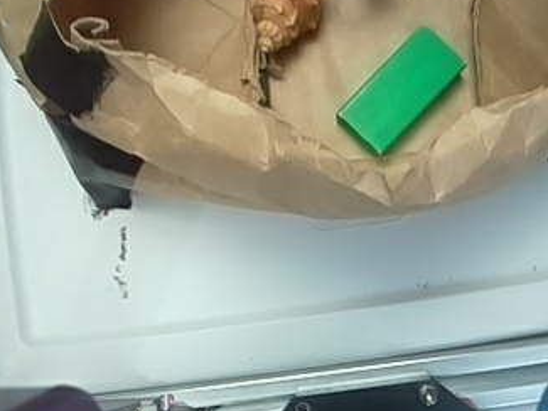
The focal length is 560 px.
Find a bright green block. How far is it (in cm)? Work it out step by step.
Location: (422, 69)
Opposite edges: (358, 137), (446, 42)
Apparent span = √((446 − 358)² + (137 − 42)²) = 129 px
Actual span ≈ 6.3 cm
Depth = focal length × actual span / apparent span = 560 × 6.3 / 129 = 27.3 cm
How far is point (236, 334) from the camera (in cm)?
27.9
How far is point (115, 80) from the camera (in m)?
0.16
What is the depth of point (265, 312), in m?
0.28
